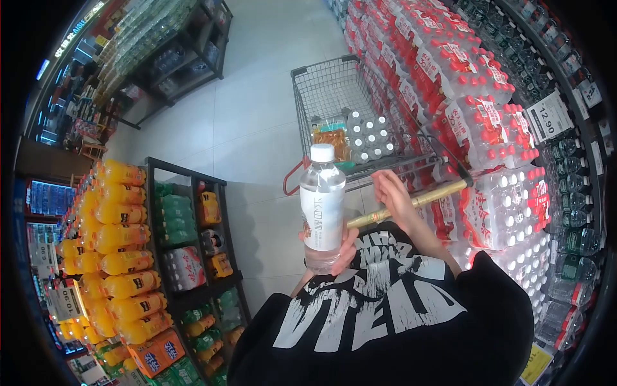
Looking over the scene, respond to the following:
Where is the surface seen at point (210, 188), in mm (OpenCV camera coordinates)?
(-827, -103, 1396)

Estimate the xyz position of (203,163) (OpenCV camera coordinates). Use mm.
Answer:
(-1051, -352, 1617)

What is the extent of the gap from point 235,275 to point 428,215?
1395 mm

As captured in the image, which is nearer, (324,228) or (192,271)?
(324,228)

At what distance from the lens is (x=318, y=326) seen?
22.7 centimetres

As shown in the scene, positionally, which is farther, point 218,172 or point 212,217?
point 218,172

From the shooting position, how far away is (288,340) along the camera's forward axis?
0.21m

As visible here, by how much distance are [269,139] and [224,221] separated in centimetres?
75.7

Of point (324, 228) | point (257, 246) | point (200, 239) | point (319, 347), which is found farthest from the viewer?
point (257, 246)

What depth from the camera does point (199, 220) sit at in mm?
1153

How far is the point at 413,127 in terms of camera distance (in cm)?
77.5

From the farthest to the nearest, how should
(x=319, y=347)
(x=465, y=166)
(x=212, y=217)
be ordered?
(x=212, y=217), (x=465, y=166), (x=319, y=347)

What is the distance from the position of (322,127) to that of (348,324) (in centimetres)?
89.0

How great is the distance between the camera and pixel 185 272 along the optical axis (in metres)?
0.88

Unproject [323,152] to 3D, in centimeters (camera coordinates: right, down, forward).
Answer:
(0.9, -5.9, 23.8)

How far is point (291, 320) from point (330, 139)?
2.735ft

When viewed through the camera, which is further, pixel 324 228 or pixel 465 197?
pixel 465 197

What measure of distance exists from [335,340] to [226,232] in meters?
1.43

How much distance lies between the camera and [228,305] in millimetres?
1162

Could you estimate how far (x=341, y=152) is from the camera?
0.94 metres

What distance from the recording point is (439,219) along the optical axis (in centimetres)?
75.7

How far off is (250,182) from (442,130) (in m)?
1.36

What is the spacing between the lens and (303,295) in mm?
321
